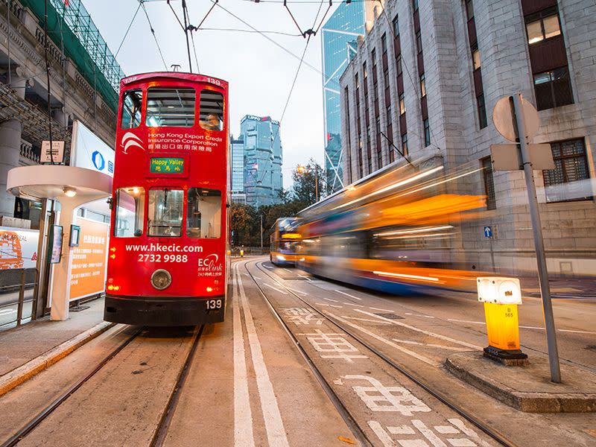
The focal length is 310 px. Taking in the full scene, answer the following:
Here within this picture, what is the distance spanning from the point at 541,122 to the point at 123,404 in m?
20.8

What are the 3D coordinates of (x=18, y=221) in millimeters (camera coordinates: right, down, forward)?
(-13675, -91, 15039)

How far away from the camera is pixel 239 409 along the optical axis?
3.12 m

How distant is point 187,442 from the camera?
2562 millimetres

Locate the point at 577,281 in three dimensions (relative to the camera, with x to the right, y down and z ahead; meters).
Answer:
(12.22, 2.52, 13.40)

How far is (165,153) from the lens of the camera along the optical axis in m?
5.83

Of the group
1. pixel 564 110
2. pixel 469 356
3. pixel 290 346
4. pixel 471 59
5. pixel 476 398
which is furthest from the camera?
pixel 471 59

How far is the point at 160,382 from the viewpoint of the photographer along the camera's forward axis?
149 inches

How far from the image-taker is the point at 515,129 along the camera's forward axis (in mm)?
4117

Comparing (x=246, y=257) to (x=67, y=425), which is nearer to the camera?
(x=67, y=425)

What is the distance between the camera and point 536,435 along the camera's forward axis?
2.67 m

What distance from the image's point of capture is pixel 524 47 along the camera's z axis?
16.6 meters

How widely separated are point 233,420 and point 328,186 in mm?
52005

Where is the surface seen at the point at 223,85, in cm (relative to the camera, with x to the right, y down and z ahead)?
(-157, -293, 652)

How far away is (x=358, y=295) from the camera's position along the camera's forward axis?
39.9ft

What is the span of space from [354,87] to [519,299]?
34.9 m

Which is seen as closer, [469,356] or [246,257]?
[469,356]

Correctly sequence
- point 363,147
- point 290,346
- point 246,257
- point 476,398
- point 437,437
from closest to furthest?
point 437,437, point 476,398, point 290,346, point 363,147, point 246,257

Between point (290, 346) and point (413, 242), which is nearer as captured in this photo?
point (290, 346)

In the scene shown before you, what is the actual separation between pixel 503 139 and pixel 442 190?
34.4 ft

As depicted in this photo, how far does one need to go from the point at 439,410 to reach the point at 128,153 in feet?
20.7

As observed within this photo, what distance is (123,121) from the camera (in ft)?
19.9

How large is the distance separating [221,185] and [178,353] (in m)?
3.05
